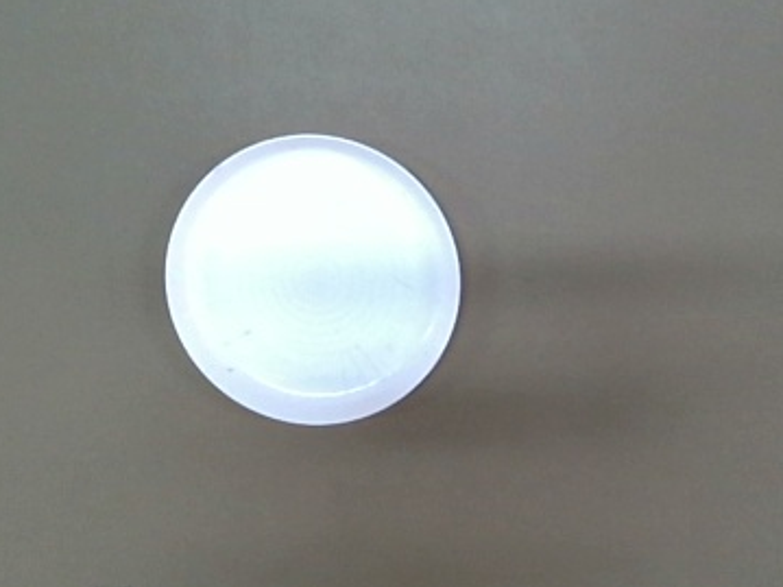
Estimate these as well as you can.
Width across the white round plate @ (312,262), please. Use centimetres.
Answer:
18.6
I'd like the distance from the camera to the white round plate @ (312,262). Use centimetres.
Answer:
54.0
